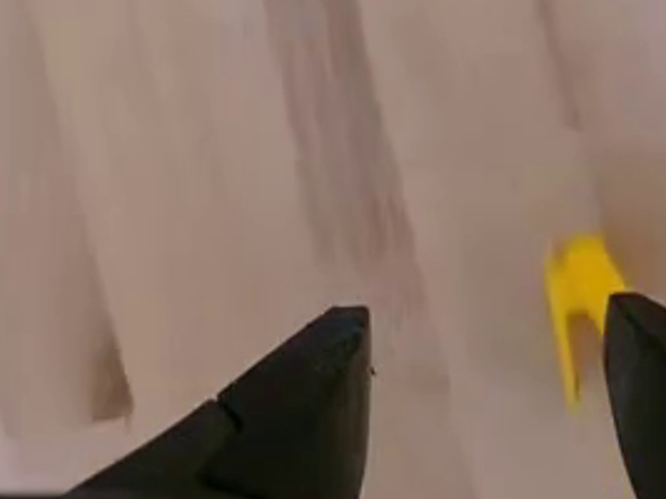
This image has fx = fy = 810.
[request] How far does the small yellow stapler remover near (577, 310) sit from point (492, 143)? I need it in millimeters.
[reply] About 46 millimetres apart.
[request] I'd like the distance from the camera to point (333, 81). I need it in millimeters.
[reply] Point (333, 81) sits about 207 millimetres away.
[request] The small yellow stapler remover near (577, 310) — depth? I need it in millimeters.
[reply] About 183 millimetres from the camera.
